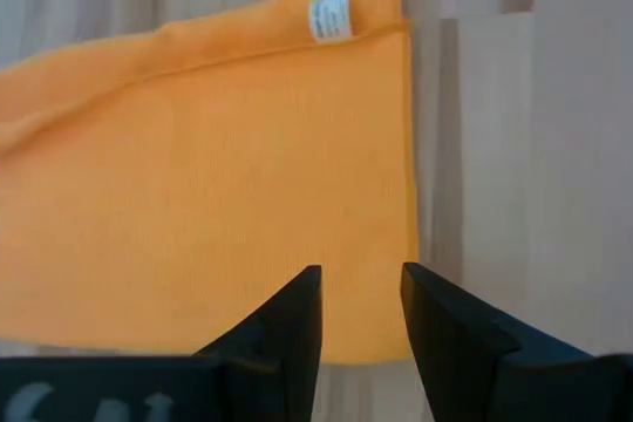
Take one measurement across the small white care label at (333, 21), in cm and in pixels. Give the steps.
Physical size ~ 2.2 cm
Opposite edges: (310, 21), (349, 21)
Size in the image = 349 - 310 = 39 px
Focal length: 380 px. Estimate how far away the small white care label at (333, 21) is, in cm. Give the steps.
Distance = focal length * physical size / size in the image = 380 * 2.2 / 39 = 21.4 cm
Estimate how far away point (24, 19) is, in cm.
29.5
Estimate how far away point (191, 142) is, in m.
0.23
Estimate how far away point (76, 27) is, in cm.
27.7
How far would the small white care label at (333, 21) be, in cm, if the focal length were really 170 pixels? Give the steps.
Distance = focal length * physical size / size in the image = 170 * 2.2 / 39 = 9.6 cm
